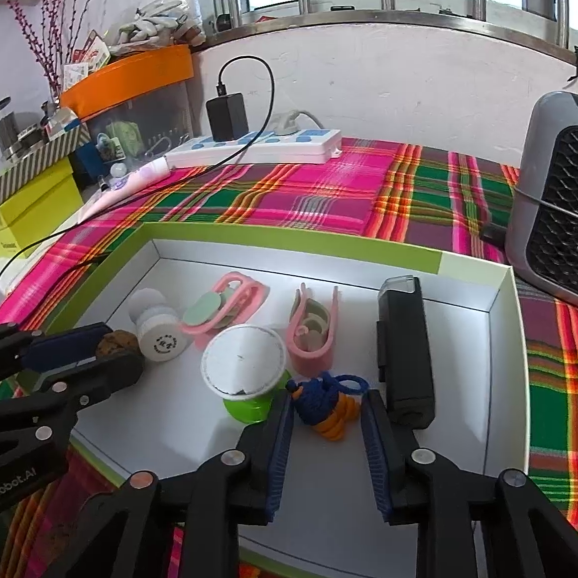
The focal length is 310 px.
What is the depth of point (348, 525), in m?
0.097
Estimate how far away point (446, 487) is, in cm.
6.3
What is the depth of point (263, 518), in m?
0.062
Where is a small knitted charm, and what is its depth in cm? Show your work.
Position in the image: (324, 404)
Opposite edges: (306, 423), (339, 376)
Apparent size = √((339 − 306)² + (423 − 376)²) = 57 px
Physical size ≈ 2.3 cm
Distance = focal length × physical size ÷ apparent size = 310 × 2.3 ÷ 57 = 12.5 cm
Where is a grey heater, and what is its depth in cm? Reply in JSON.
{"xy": [576, 254], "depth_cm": 13.0}
